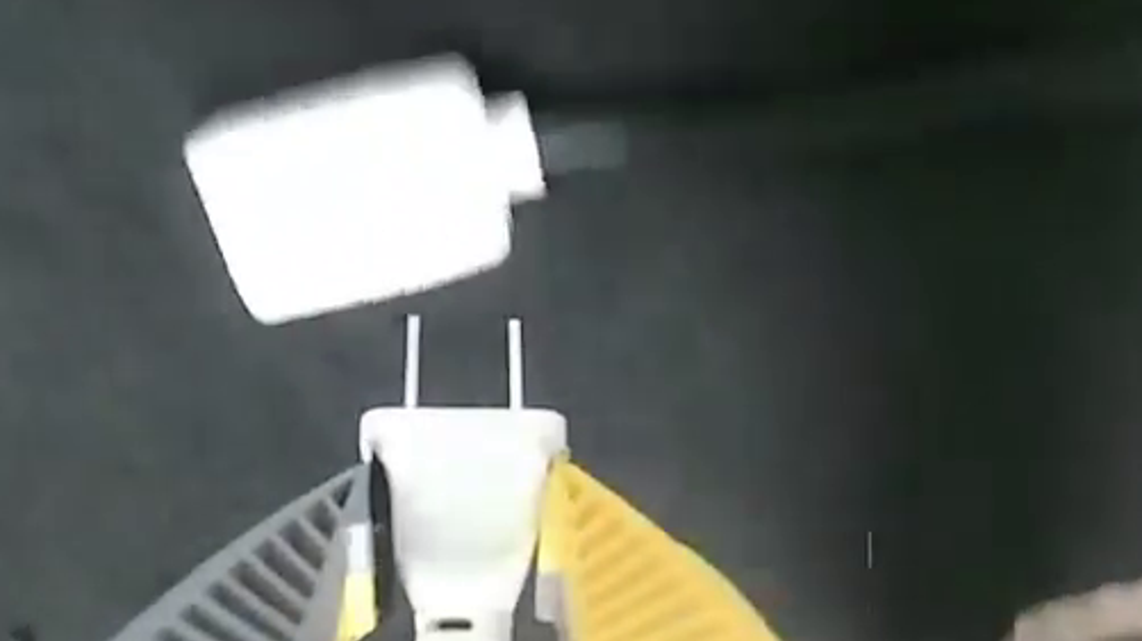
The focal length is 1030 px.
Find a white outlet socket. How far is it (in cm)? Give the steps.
Pixel: (358, 192)
Edges: (212, 232), (536, 141)
Size in pixels = sqrt((536 - 212)^2 + (232 - 141)^2) = 337 px
Actual size: about 6.0 cm
Distance from the camera = focal length * actual size / size in pixels = 1030 * 6.0 / 337 = 18.3 cm
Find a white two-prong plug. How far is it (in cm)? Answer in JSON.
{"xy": [458, 455], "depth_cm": 12.7}
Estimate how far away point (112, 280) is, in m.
0.21
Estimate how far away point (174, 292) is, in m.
0.21
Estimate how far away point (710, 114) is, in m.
0.19
